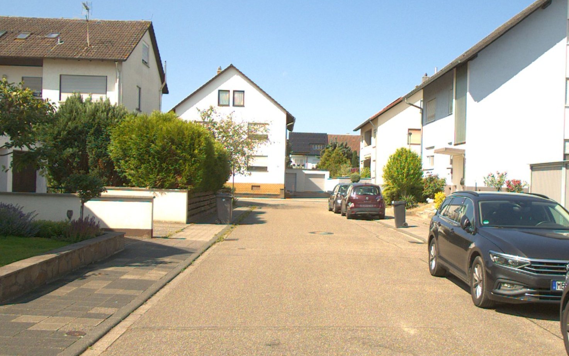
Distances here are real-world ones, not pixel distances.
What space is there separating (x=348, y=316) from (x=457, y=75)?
1053 inches

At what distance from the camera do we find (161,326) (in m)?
6.76

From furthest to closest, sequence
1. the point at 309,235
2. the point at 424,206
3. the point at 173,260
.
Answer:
the point at 424,206, the point at 309,235, the point at 173,260

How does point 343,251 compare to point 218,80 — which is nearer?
point 343,251

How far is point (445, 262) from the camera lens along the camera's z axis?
401 inches

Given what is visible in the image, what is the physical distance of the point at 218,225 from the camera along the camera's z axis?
72.9 ft

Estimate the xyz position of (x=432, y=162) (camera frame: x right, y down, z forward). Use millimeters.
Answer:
(9176, -920, 38411)

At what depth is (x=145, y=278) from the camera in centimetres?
974

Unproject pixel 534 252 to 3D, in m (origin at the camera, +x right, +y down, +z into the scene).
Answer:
(3.04, 0.87, 7.52)

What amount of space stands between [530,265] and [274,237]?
36.0ft

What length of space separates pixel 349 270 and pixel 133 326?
5.09 m

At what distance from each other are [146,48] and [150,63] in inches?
45.2

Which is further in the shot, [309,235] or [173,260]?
[309,235]

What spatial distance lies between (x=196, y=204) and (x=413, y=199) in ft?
47.8

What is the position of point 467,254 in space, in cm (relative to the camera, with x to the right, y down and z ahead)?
(261, 105, 884)

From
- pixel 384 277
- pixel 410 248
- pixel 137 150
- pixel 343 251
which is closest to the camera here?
pixel 384 277

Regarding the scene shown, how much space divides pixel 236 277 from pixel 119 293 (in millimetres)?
2234

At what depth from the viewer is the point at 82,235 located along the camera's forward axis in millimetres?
11644

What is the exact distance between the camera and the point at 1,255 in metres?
9.62

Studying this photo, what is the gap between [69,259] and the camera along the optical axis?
970cm

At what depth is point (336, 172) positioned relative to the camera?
2958 inches

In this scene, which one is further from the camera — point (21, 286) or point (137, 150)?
point (137, 150)

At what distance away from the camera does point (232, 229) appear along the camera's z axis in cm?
2088
